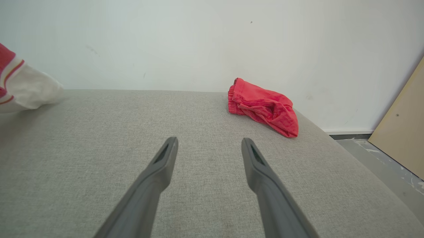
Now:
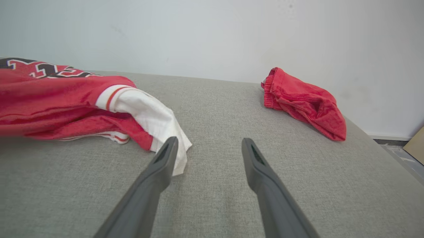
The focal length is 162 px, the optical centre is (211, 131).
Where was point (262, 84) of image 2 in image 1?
[228, 92]
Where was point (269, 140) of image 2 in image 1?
[231, 142]
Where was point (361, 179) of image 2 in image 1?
[310, 168]
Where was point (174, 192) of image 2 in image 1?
hidden
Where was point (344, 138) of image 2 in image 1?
[296, 135]
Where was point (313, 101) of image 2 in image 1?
[268, 105]
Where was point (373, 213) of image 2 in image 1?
[318, 195]
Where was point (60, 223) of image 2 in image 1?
[39, 229]
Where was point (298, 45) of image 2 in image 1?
[262, 56]
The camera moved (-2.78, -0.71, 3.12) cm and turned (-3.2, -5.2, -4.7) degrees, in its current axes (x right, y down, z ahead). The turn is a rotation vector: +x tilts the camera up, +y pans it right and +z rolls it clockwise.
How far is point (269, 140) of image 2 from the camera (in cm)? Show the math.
Match in image 1: (231, 142)
Lens distortion: small
Corrected for the turn = (231, 142) rotated by (3.2, 5.2, 4.7) degrees = (245, 135)
Disparity in x = 245 − 269 = -24 px
Pixels from centre = 245 − 211 = 34 px
Depth = (focal length × move right − pixels from centre × move ahead) ÷ disparity = (162 × (-2.78) − 34 × 3.12) ÷ (-24) = (-450.36 − 106.08) ÷ (-24) = -556.44 ÷ (-24) = 23.2 cm
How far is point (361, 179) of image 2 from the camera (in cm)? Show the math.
Match in image 1: (310, 168)
Lens distortion: too large to triangulate
Depth by eye ≈ 20.3 cm
